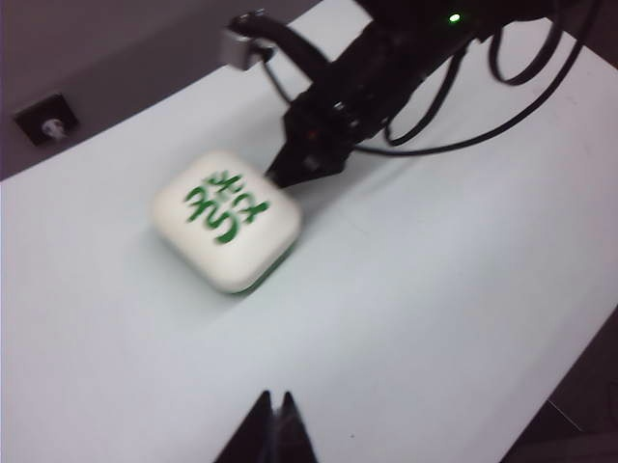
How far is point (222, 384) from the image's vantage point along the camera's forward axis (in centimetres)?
33.8

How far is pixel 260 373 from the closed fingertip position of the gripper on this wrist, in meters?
0.26

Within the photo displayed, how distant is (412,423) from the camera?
1.113 ft

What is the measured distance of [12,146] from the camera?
2.473 feet

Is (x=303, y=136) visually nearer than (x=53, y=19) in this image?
Yes

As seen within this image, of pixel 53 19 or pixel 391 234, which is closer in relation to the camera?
pixel 391 234

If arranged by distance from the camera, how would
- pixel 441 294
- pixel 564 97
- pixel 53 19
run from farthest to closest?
pixel 53 19 → pixel 564 97 → pixel 441 294

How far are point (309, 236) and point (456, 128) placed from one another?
199 millimetres

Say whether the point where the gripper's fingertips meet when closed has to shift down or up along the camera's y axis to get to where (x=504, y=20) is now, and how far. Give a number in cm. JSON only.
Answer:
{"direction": "up", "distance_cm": 16.0}

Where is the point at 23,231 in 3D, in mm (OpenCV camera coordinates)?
(-247, -1, 371)

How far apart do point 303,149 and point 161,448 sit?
0.24 metres

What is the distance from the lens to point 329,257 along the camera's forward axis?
38.8cm

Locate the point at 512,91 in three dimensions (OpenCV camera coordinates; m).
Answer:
(0.215, -0.156, 0.486)

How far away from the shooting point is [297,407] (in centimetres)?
33.7

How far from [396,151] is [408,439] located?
25.5 centimetres

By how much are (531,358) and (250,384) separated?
23.3cm

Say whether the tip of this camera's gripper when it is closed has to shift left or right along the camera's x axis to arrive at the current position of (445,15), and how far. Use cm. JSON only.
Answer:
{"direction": "right", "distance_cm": 8.6}

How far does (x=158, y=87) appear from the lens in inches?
34.88

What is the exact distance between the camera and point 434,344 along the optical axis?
1.200 feet

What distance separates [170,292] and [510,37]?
47.3 cm

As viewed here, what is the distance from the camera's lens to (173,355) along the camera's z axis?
343 mm

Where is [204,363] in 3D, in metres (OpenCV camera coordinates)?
(-0.088, 0.102, 0.343)

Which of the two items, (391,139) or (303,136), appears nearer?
(303,136)

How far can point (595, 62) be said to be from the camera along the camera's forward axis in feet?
1.69

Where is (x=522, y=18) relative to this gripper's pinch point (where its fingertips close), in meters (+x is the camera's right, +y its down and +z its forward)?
(0.126, -0.159, 0.154)

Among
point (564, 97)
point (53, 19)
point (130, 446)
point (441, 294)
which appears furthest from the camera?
point (53, 19)

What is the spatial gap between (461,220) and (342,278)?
0.13 metres
